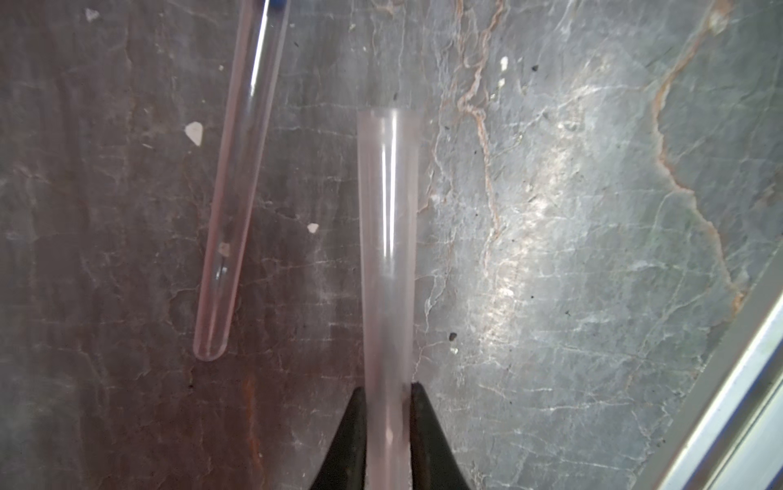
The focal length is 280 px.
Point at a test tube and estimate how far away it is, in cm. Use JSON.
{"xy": [270, 31], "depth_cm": 10.8}
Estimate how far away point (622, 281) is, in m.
0.111
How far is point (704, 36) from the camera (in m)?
0.093
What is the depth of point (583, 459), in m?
0.128
